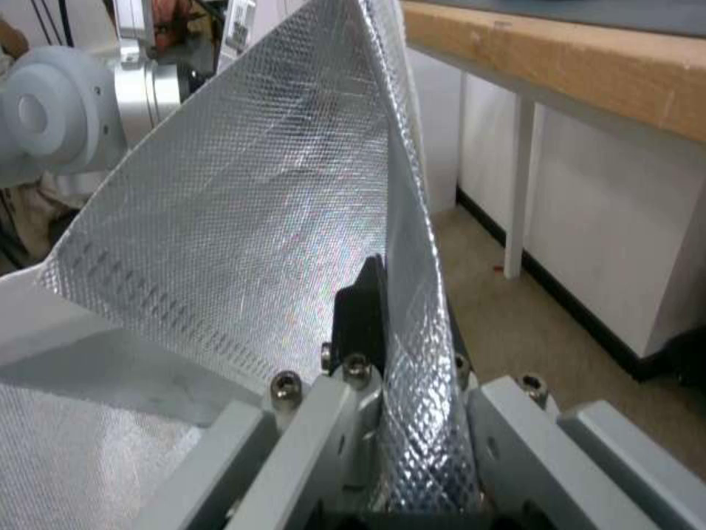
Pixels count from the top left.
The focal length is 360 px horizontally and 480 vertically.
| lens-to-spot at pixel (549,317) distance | 1.10 metres |
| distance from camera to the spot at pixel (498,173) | 1.32 metres |
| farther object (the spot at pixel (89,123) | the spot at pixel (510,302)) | the spot at pixel (510,302) |
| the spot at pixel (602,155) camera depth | 0.90 metres |
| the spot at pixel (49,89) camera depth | 0.30 metres |
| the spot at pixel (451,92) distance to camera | 1.42 metres |
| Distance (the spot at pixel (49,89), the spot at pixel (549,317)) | 1.19 metres |
